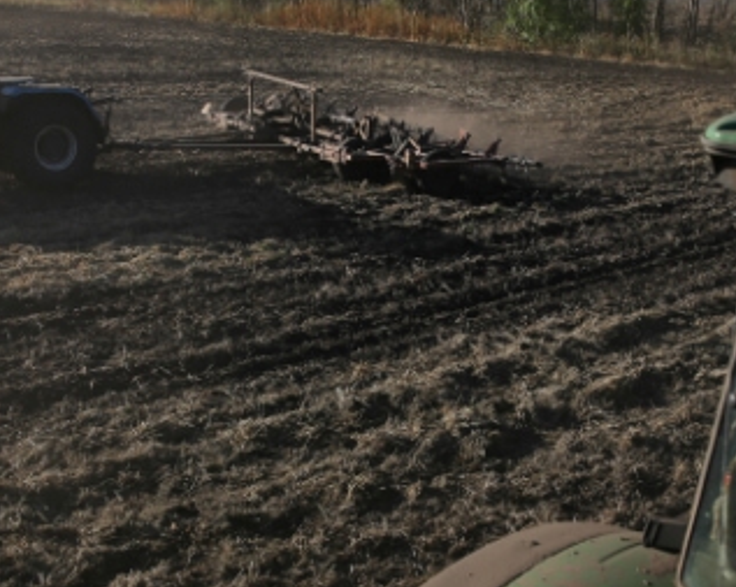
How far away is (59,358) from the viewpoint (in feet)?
21.7

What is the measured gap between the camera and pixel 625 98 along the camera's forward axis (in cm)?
1856

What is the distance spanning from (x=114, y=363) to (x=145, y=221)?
3.59 meters

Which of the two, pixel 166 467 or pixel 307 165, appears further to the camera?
pixel 307 165

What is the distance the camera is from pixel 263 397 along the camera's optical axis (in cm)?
611

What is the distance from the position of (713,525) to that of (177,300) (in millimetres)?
5954

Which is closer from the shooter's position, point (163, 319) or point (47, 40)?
point (163, 319)

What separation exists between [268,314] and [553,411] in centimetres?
221

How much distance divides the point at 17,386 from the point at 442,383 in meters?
2.27

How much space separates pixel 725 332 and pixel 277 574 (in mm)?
4074

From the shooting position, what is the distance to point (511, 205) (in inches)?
430

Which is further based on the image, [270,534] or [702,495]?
[270,534]

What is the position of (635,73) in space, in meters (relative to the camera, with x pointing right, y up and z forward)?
(4.98, 4.11, 22.41)

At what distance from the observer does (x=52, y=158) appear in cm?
1133

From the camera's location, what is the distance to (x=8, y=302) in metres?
7.58

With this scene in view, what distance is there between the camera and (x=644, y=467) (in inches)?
213

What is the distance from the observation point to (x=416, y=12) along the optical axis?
96.5 ft

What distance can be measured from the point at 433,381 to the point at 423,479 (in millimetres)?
1169

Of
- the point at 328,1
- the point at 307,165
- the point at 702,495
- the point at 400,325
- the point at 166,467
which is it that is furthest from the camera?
the point at 328,1

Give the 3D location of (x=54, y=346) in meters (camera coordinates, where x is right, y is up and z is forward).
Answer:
(-1.84, -0.31, 6.79)

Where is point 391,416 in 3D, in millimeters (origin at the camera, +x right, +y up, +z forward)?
(117, -628, 5939)

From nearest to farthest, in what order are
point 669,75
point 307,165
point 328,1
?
1. point 307,165
2. point 669,75
3. point 328,1

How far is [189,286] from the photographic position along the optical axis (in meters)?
8.09
